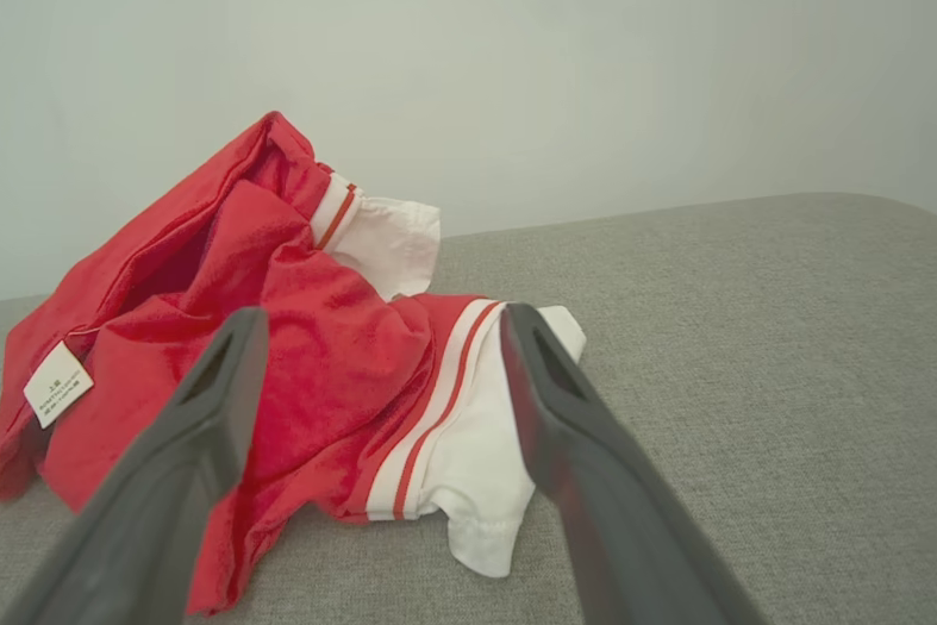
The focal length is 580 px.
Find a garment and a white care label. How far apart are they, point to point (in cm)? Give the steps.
Garment: pixel (385, 419), depth ≈ 25.2 cm
White care label: pixel (56, 386), depth ≈ 25.0 cm
Gap across the image ≈ 14.4 cm
Depth gap = 25.2 - 25.0 = 0.2 cm
Straight-line distance = √(gap across the image² + depth gap²) = √(14.4² + 0.2²) = 14.4 cm
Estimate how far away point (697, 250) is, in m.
0.39
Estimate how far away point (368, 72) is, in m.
0.58
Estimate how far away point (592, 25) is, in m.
0.55
